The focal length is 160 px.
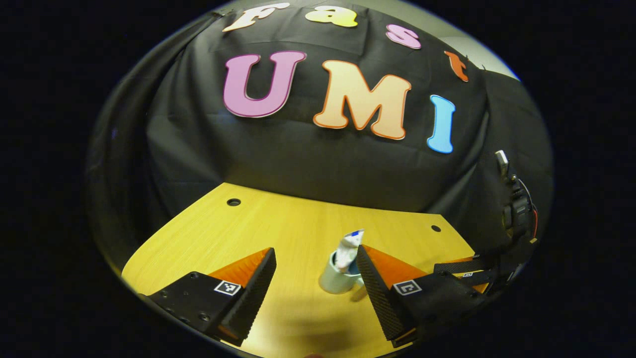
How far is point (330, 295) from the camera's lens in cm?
25.7

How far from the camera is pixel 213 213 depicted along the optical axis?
0.444 meters

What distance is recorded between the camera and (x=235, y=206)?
0.516m

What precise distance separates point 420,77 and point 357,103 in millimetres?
366

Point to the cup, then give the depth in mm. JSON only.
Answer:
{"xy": [337, 281], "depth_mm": 235}

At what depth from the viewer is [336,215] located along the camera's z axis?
0.598 metres

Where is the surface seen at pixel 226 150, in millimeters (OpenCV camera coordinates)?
(-381, -148, 578)

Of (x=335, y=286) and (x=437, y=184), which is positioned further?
(x=437, y=184)

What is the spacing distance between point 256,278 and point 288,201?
0.555 m

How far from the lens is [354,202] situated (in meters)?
0.687

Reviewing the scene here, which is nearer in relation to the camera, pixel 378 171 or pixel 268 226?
pixel 268 226

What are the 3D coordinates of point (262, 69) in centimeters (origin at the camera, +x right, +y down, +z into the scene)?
(-20.3, -46.9, 42.0)

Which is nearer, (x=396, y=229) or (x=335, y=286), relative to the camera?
(x=335, y=286)

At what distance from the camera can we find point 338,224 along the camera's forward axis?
541 mm

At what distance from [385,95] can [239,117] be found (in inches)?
22.14

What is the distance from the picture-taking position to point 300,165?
0.610m

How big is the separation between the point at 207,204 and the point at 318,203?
1.463ft

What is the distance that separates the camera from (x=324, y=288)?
0.877 ft
